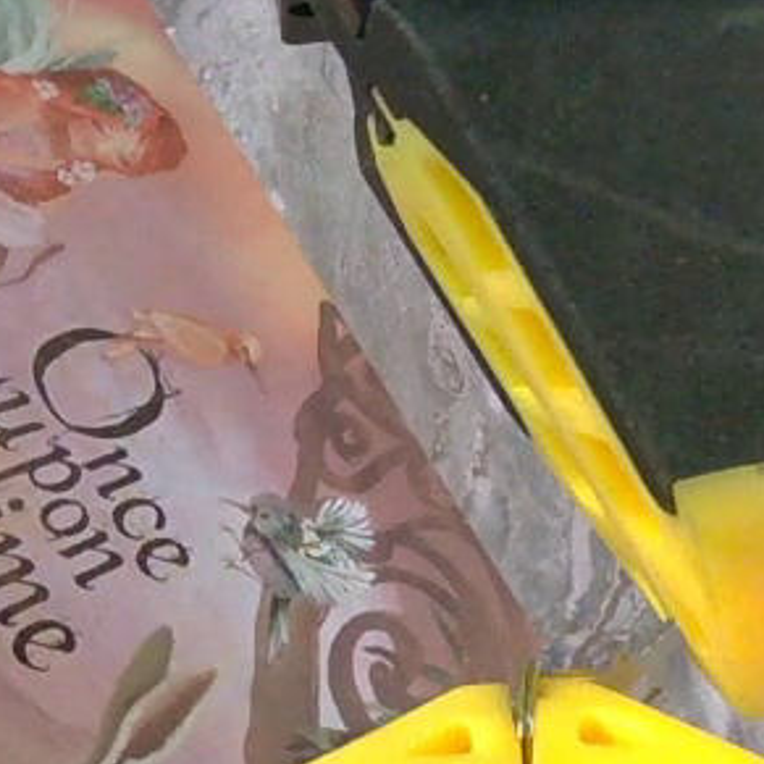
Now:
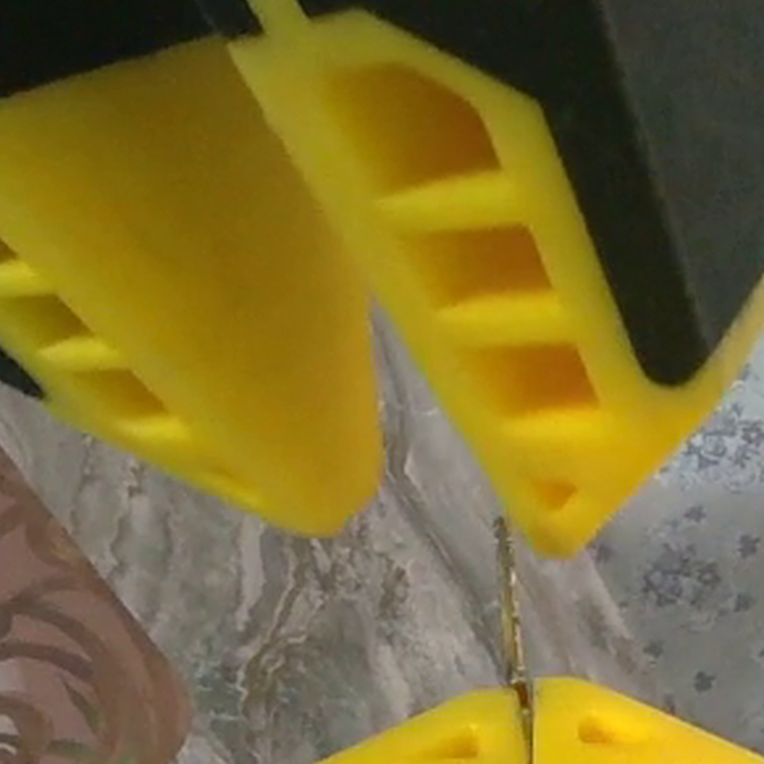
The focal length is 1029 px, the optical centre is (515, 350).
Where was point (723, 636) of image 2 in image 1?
out of view
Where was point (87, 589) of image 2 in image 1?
[456, 532]
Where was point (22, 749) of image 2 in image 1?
[398, 666]
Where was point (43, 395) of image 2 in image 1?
moved
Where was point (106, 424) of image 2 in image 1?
moved
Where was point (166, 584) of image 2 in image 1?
[503, 563]
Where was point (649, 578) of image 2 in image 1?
out of view
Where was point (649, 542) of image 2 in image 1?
out of view
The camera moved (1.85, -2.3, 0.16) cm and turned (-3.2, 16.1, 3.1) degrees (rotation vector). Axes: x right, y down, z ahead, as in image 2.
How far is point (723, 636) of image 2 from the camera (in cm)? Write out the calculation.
Same point in image 1: out of view, so can't triangulate
Depth by eye: about 58.7 cm
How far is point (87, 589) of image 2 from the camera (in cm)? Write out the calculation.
Same point in image 1: (456, 532)
Lens distortion: small
With the camera's turn undone = (456, 532) rotated by (3.2, -16.1, -3.1) degrees = (164, 493)
Shift in y = 493 - 589 = -96 px
Pixels from centre = 493 - 350 = 143 px
Depth = (focal length * move down - pixels from centre * move ahead) / shift = (1029 * (-2.3) - 143 * 0.16) / (-96) = (-2366.7 - 22.88) / (-96) = -2389.58 / (-96) = 24.9 cm
